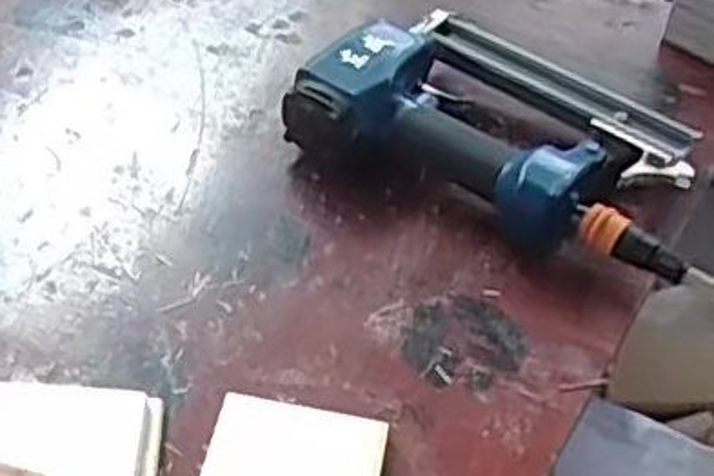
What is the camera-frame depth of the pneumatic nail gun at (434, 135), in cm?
71.3
